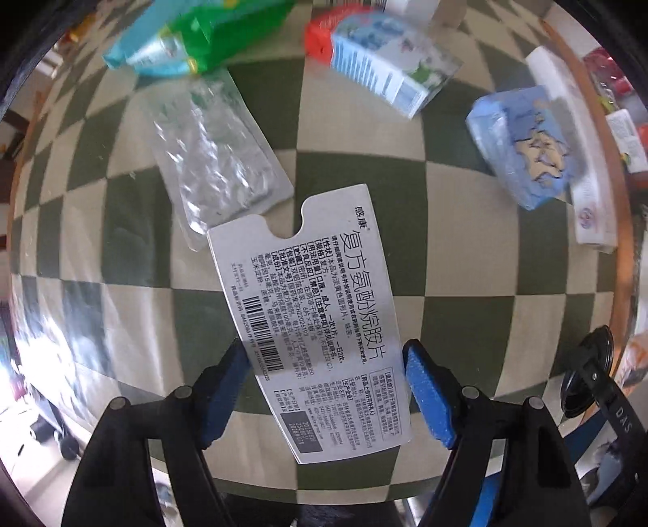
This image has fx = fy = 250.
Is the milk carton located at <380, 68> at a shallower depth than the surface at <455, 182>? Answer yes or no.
Yes.
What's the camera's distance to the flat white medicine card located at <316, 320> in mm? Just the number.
110
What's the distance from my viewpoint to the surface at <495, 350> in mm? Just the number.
184
